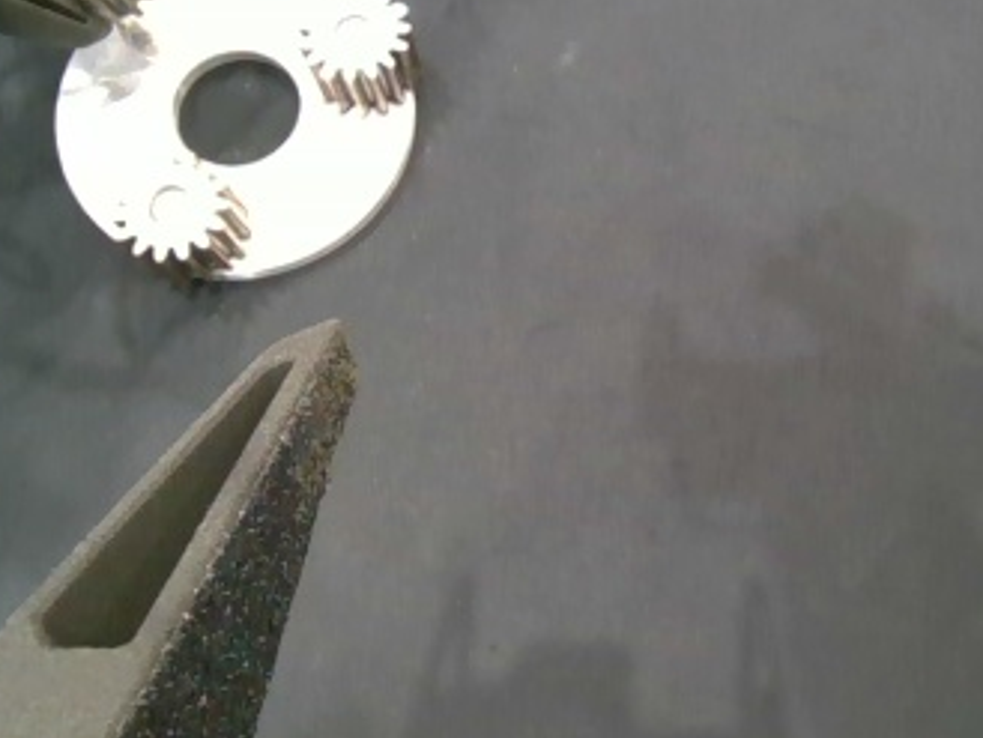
Question: To pick up the small silver toothed metal gear at (183, 228), how wide is it across (cm)? Number only.
Answer: 4.4

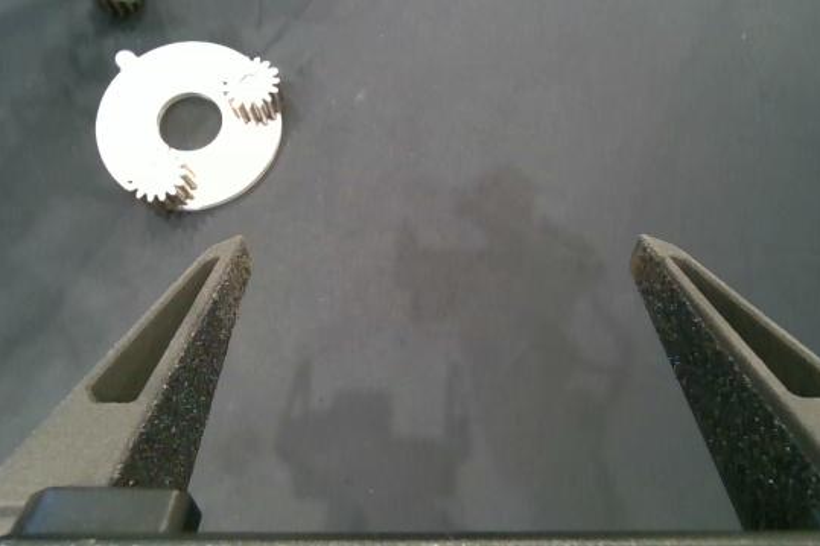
Question: To pick up the gear at (254, 96), how wide is it across (cm)? Number only.
Answer: 4.0

